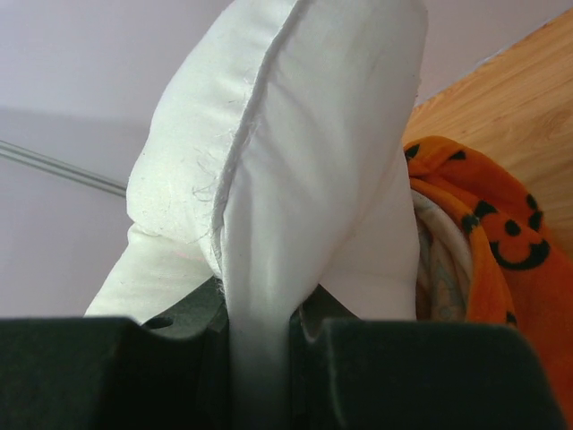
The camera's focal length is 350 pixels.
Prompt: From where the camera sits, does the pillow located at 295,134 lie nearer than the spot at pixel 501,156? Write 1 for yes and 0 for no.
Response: 1

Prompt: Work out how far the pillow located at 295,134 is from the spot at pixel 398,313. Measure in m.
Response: Just about 0.10 m.

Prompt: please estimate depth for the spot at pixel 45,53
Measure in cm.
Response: Around 57 cm.

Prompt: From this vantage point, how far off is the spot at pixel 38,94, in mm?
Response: It's about 672 mm away.

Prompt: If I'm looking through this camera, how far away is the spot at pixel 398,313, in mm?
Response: Somewhere near 160 mm.

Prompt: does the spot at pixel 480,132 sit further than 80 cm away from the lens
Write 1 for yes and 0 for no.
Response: 0

